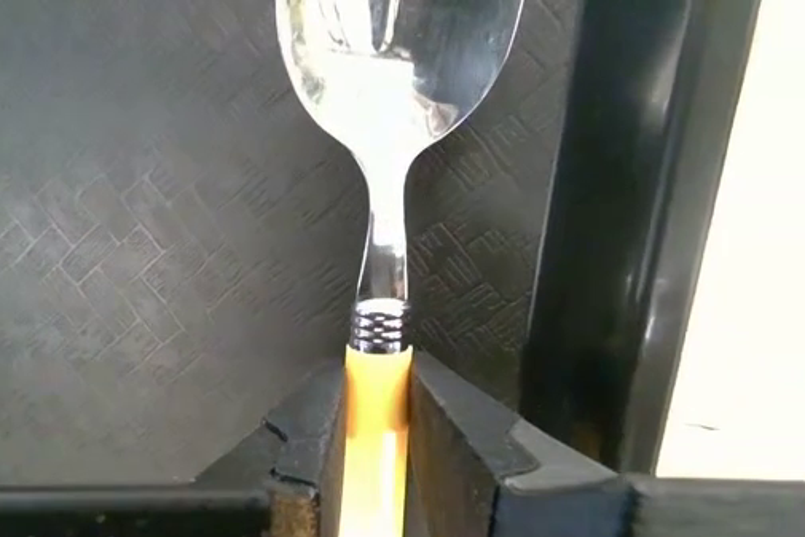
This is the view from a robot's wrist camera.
Where is the silver bowl near (402, 72) left-right relative to the gripper fingers, and how far? Answer in a sentence.
I'd say 0.3 cm right.
In the camera on the hand, the silver bowl near (402, 72) is how much up or down from the gripper center line? Answer in a sentence.
Nudge it 5.9 cm up.
How far off is the silver bowl near (402, 72) from whoever took this picture? Tell me briefly.
About 9.1 cm.
